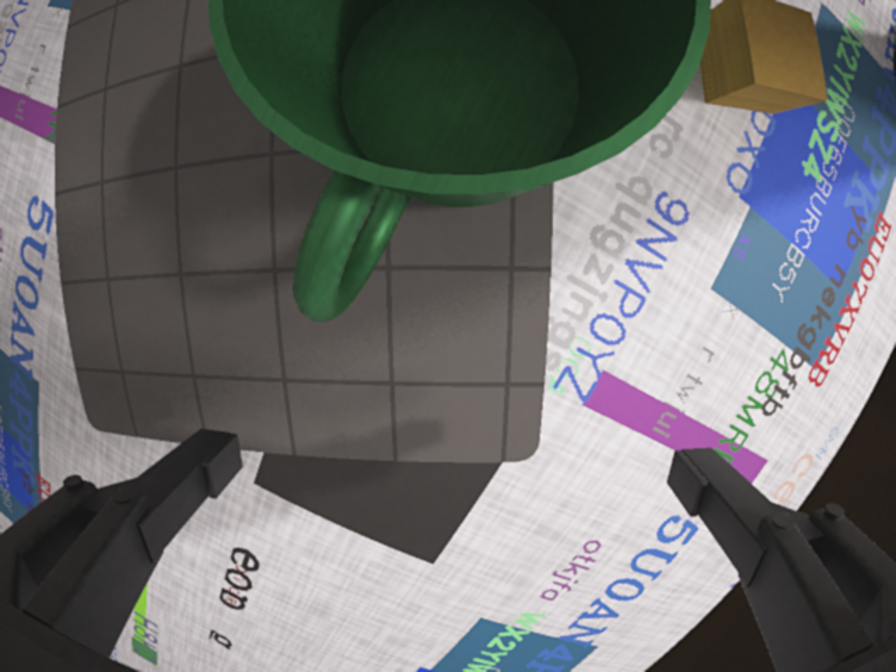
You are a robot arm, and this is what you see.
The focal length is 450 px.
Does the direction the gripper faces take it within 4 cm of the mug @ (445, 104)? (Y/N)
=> N
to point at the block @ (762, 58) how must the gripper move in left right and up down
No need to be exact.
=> 10 cm to the right, 12 cm up
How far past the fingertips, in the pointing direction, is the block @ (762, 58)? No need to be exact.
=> 4 cm
